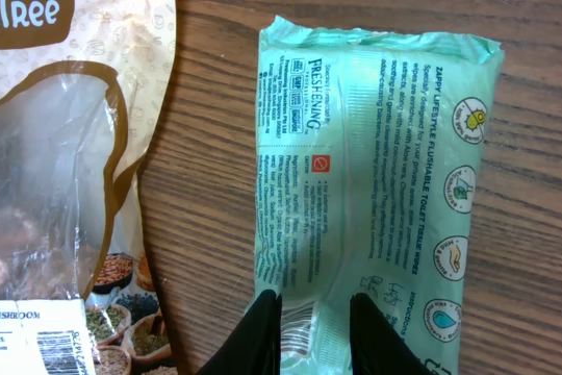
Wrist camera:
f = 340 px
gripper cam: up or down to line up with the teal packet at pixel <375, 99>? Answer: up
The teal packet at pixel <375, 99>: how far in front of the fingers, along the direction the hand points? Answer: 0.023 m
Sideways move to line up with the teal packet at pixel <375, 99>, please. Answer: right 0.014 m
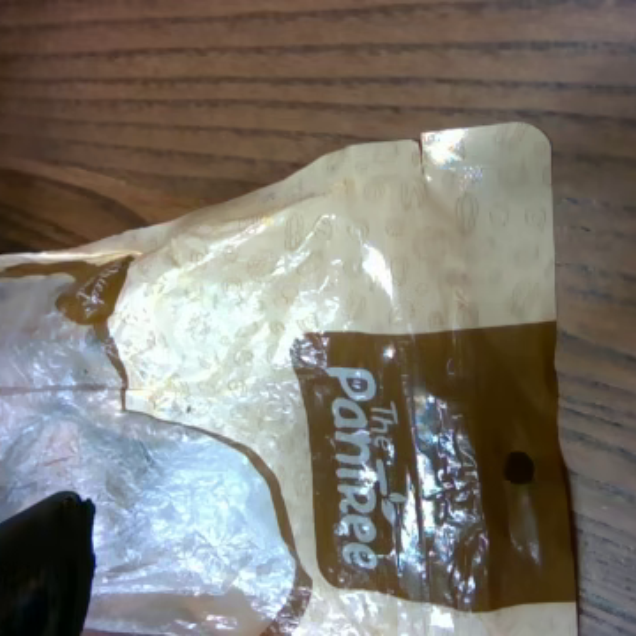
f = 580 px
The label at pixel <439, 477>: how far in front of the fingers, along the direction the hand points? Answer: 0.036 m
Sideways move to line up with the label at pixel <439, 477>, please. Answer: right 0.011 m
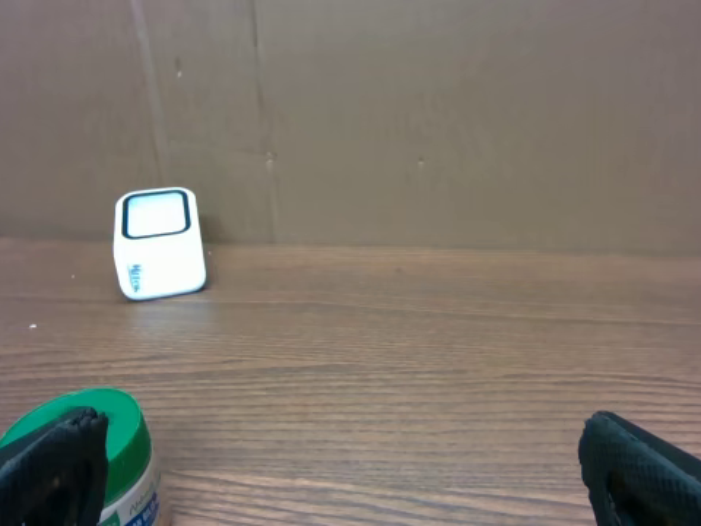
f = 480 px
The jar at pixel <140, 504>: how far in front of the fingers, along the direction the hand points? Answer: 0.090 m
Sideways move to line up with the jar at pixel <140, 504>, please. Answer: left 0.107 m
